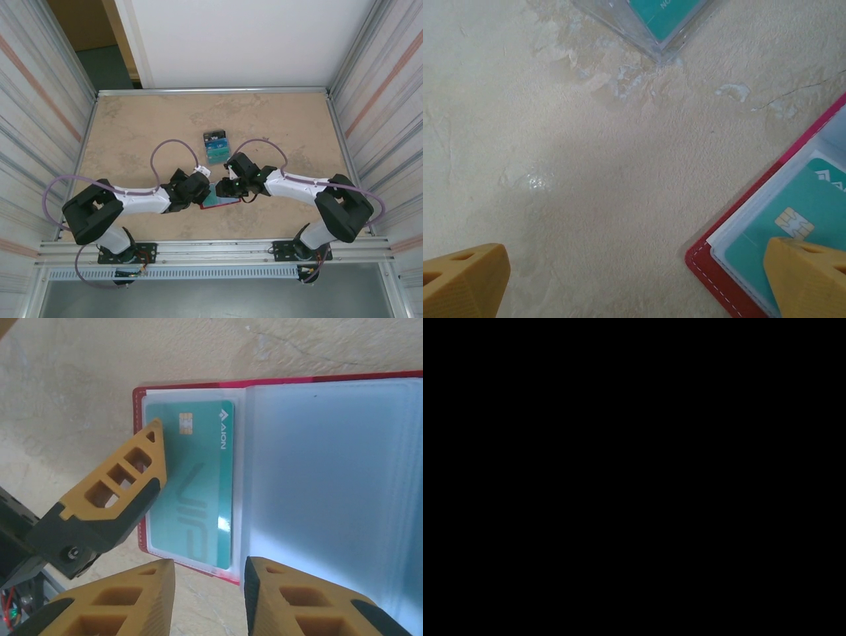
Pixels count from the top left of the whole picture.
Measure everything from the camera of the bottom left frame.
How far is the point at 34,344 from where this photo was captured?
21.6cm

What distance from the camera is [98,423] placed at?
0.187 metres

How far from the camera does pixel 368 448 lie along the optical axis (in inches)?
3.59

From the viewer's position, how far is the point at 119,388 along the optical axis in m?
0.168

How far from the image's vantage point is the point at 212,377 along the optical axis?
12.9cm

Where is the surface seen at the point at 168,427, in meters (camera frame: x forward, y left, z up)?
(0.143, 0.023, 0.026)

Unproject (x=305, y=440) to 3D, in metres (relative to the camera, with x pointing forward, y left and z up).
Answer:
(0.103, -0.038, 0.014)

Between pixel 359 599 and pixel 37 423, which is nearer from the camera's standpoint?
pixel 359 599

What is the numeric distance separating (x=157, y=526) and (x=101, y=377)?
10.7 cm

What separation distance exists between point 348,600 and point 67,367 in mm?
225

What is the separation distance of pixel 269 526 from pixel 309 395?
58 mm

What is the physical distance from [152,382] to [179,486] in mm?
63

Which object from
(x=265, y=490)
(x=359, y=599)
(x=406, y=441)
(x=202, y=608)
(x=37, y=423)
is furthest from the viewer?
(x=37, y=423)

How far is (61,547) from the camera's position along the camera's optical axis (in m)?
0.091

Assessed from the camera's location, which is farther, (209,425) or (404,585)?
(209,425)

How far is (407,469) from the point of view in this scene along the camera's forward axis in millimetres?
86

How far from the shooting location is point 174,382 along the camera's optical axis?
142 millimetres
